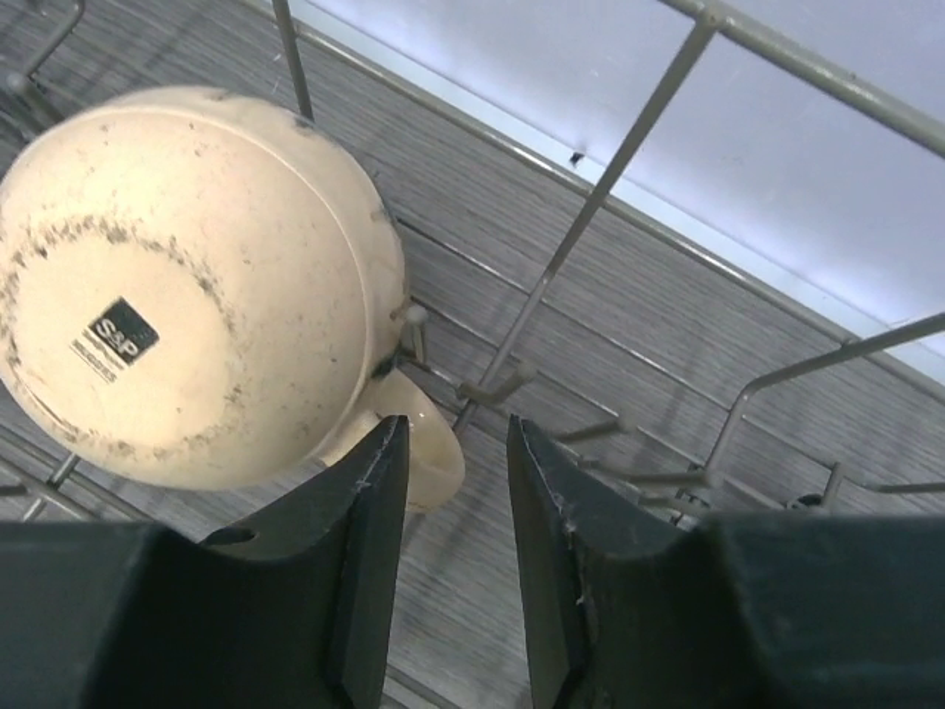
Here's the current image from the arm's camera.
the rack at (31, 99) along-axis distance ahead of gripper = 17.4 centimetres.
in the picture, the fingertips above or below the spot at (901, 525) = Above.
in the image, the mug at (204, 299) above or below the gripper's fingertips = Above.
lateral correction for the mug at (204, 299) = Left.
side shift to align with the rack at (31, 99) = Left 19.3 centimetres.
